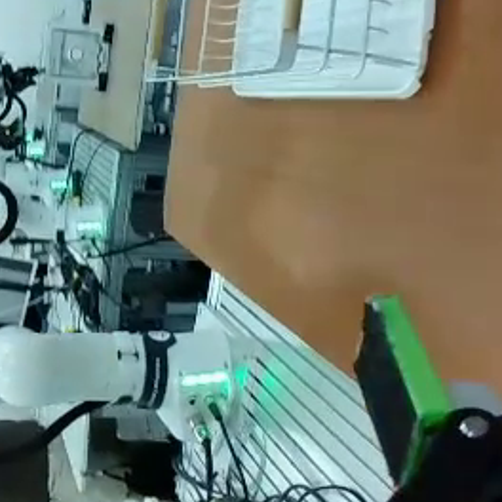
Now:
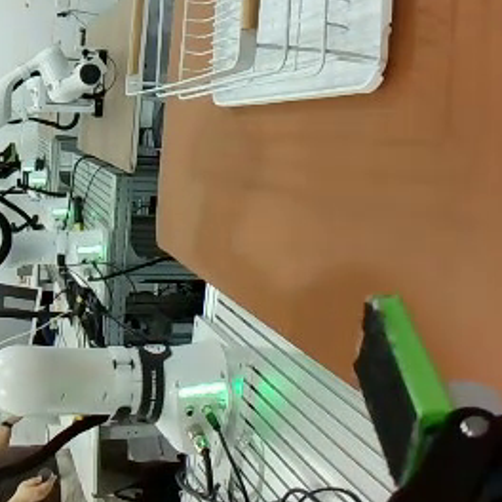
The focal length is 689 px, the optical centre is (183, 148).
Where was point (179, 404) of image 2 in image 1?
[181, 392]
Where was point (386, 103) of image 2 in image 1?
[423, 109]
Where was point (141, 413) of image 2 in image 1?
[143, 401]
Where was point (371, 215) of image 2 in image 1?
[399, 221]
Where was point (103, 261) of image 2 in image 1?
[102, 238]
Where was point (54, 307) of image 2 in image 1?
[48, 280]
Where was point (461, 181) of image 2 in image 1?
[498, 196]
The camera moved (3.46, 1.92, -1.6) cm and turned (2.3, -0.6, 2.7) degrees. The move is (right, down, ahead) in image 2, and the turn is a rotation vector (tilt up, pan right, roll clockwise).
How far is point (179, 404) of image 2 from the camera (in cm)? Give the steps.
Match in image 1: (181, 392)
Lens distortion: too large to triangulate
Depth by eye ≈ 101.6 cm
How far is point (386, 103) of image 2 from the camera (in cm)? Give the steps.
Match in image 1: (423, 109)
Lens distortion: too large to triangulate
Depth by eye ≈ 61.2 cm
